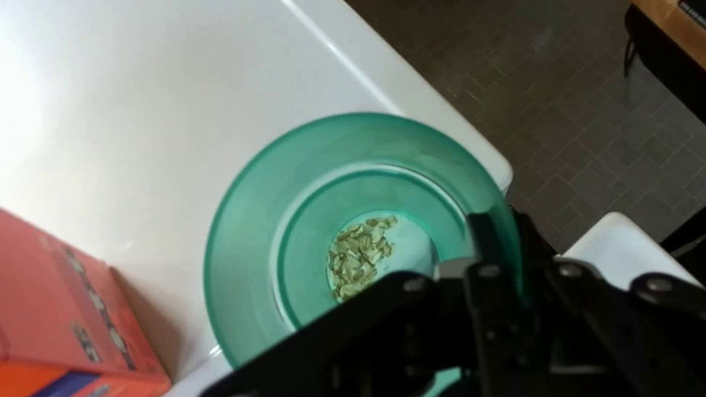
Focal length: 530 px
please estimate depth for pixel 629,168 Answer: Looking through the camera, pixel 629,168 is about 128.3 centimetres away.
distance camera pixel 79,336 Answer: From the viewpoint of this photo, pixel 79,336 is 27.2 centimetres away.
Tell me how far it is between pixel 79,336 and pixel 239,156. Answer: A straight line from pixel 79,336 to pixel 239,156 would be 17.8 centimetres long.
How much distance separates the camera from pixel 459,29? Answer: From where the picture was taken, pixel 459,29 is about 146.5 centimetres away.
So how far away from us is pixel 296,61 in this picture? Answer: The distance between the camera and pixel 296,61 comes out to 44.0 centimetres.
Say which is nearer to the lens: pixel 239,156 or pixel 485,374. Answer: Weighing pixel 239,156 against pixel 485,374 for camera distance, the nearer is pixel 485,374.
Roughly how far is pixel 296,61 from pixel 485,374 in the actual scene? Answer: As the crow flies, pixel 296,61 to pixel 485,374 is 38.8 centimetres.
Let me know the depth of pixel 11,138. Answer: Pixel 11,138 sits 43.2 centimetres from the camera.
